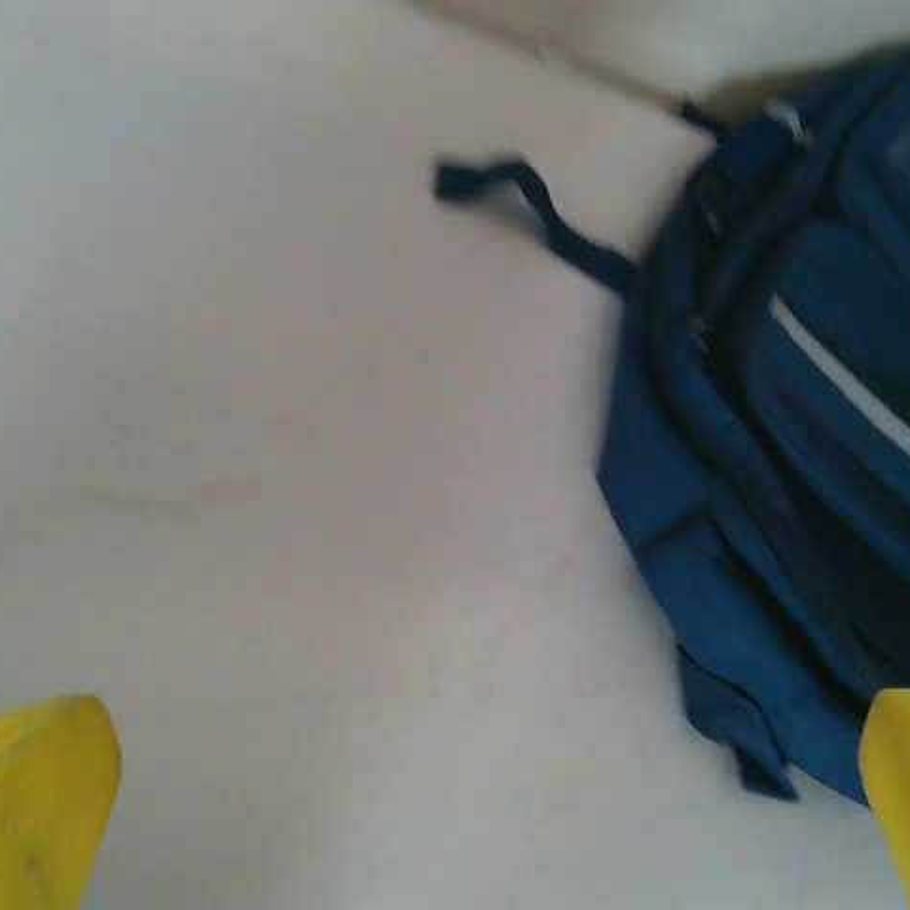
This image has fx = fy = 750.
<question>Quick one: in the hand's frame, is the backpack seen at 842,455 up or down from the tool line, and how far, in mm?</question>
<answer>79 down</answer>
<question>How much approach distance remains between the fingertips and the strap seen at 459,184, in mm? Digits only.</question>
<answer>314</answer>
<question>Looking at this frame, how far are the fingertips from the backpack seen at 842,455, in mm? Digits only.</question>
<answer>294</answer>
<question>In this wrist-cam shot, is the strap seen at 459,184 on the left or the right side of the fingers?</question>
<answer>left</answer>
